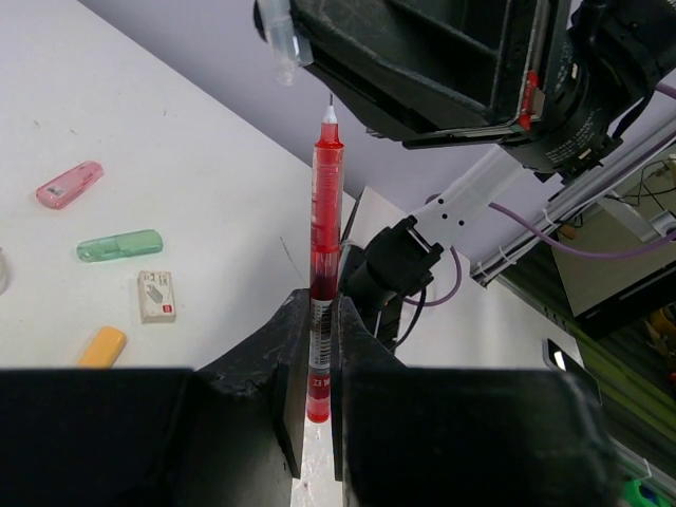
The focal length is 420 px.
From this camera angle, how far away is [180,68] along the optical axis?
747 mm

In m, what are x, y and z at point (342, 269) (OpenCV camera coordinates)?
(0.007, 0.018, 0.602)

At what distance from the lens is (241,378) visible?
74 mm

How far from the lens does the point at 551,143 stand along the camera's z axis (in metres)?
0.216

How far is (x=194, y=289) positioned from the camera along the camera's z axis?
1.520 ft

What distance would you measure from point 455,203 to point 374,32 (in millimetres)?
391

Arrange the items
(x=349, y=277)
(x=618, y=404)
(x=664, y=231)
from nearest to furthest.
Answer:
(x=349, y=277) < (x=664, y=231) < (x=618, y=404)

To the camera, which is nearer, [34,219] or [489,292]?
[34,219]

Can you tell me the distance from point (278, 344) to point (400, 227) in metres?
0.418

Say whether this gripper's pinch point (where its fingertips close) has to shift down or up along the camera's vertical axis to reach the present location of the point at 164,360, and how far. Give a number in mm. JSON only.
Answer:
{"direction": "down", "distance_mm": 83}

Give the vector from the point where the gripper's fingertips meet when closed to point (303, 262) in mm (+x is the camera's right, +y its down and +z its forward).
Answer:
(-43, -9, 440)

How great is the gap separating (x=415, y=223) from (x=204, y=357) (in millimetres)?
281

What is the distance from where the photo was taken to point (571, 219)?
0.725 metres

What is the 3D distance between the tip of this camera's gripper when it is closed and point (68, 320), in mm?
326

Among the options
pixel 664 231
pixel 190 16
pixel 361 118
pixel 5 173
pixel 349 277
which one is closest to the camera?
pixel 361 118

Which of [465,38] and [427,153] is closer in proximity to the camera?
[465,38]

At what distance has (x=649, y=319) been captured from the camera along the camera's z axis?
12.113 feet

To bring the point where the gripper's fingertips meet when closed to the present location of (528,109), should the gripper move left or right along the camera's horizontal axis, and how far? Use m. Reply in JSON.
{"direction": "right", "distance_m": 0.072}

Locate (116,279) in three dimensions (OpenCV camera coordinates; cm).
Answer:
(-22.5, 2.2, 41.9)

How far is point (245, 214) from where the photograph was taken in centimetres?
58.4

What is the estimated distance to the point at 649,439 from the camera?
258.2 cm

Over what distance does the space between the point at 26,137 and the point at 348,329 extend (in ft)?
1.717

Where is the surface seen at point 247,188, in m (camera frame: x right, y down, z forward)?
(-0.135, -0.103, 0.621)

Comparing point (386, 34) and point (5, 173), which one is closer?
point (386, 34)

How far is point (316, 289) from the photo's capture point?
0.139m

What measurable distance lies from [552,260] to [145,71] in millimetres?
3781

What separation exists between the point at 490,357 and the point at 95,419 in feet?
2.456
